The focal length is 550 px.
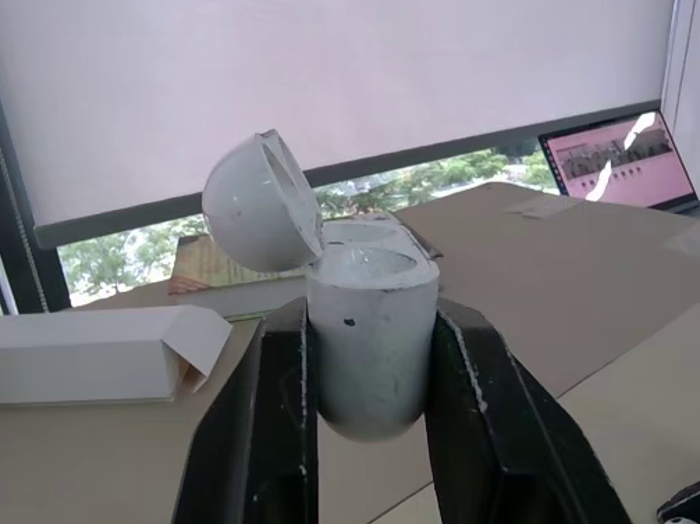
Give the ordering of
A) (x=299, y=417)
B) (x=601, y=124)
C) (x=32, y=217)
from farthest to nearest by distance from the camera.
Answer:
(x=601, y=124), (x=32, y=217), (x=299, y=417)

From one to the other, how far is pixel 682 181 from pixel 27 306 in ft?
3.88

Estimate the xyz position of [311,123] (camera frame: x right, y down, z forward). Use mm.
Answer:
(-55, -197, 783)

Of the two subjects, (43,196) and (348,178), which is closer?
(43,196)

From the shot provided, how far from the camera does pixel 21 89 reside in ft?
1.91

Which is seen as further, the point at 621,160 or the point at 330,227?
the point at 621,160

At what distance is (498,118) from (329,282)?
0.97m

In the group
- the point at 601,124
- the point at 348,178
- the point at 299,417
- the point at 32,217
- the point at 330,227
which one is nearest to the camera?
the point at 299,417

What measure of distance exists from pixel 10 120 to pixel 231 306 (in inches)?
14.07

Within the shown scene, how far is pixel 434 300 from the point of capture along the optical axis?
3.29 inches

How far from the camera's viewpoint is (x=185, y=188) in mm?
703

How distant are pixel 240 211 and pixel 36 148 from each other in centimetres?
63.2

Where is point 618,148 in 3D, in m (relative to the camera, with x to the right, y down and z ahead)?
(0.492, -0.208, 1.026)

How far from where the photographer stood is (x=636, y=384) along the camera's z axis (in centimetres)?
34.4

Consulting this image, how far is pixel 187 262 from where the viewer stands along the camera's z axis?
0.50m

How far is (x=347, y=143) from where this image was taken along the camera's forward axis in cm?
82.2

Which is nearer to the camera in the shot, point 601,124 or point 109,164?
point 109,164

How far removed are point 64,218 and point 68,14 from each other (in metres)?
0.23

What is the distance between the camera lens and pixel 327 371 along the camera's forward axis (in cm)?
8.2

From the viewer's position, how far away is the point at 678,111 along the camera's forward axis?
1.22 m

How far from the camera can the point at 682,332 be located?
39.6 cm

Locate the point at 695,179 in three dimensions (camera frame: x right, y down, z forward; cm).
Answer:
(76.6, -18.1, 124.6)

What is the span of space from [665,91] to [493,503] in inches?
53.98
